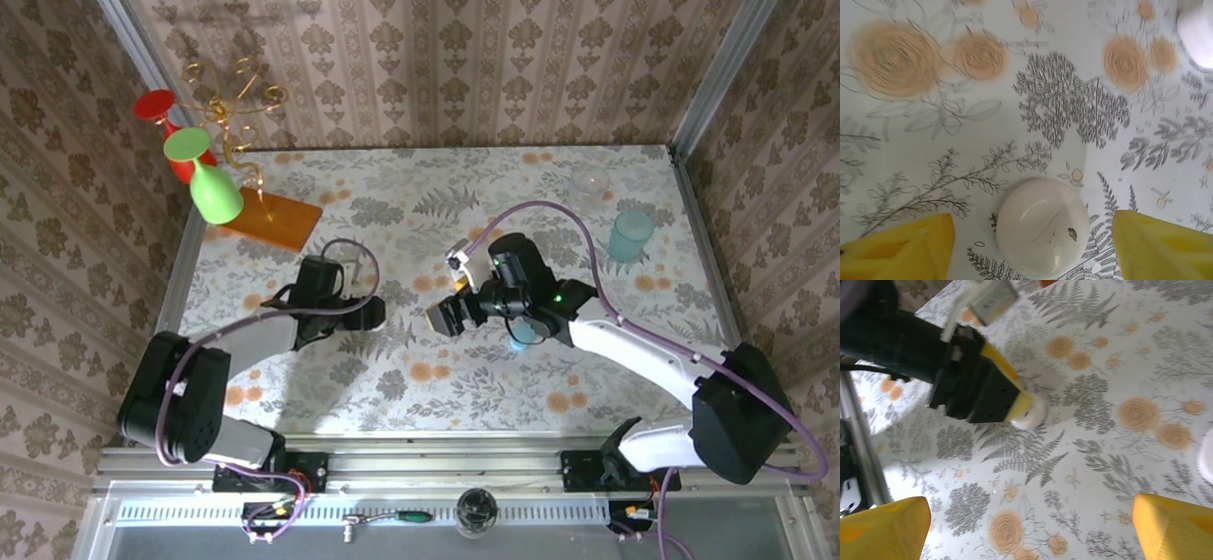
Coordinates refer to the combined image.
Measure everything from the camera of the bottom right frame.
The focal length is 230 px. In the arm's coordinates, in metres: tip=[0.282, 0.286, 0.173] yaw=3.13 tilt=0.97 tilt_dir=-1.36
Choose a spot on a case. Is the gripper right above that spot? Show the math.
Case: pixel (1035, 414)
Going straight down, the gripper lands at: (1079, 526)
Offset right in the image ≈ -0.035 m
Offset up in the image ≈ 0.123 m
Image right, in the arm's axes = (cos(yaw), sin(yaw)) = (cos(3.13), sin(3.13)) = (-1.000, 0.012)
Image up, in the arm's axes = (-sin(yaw), cos(yaw)) = (-0.012, -1.000)
Move = offset right * image right + offset up * image up = -0.035 * (-1.000, 0.012) + 0.123 * (-0.012, -1.000) = (0.034, -0.123) m
Goal = tip + move = (0.282, 0.286) + (0.034, -0.123) = (0.316, 0.163) m
Distance to move = sqrt(0.034^2 + (-0.123)^2) = 0.128 m
Lined up (within 0.02 m)? 0.128 >= 0.02, so no
